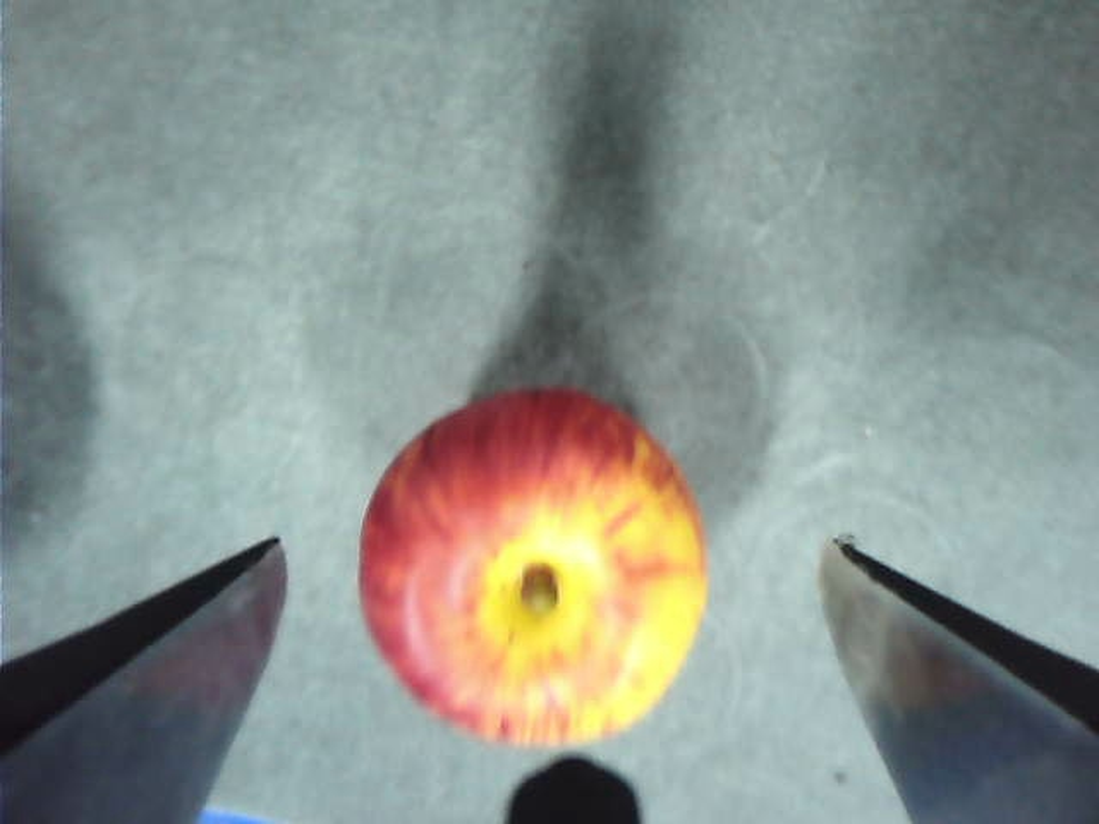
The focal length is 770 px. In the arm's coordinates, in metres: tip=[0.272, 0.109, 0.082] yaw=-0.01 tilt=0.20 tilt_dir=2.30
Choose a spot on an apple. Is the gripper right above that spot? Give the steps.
Apple: at (534, 563)
Where the gripper would land: (570, 533)
Gap right in the image ≈ -0.007 m
Gap up in the image ≈ -0.008 m
Image right, in the arm's axes = (cos(yaw), sin(yaw)) = (cos(-0.01), sin(-0.01)) = (1.000, -0.010)
Image up, in the arm's axes = (-sin(yaw), cos(yaw)) = (0.010, 1.000)
Move = gap right * image right + gap up * image up = -0.007 * (1.000, -0.010) + (-0.008) * (0.010, 1.000) = (-0.007, -0.008) m
Target = tip + move = (0.272, 0.109) + (-0.007, -0.008) = (0.265, 0.101) m
Length of the move = sqrt((-0.007)^2 + (-0.008)^2) = 0.011 m
Lined up (within 0.02 m)? 0.011 < 0.02, so yes
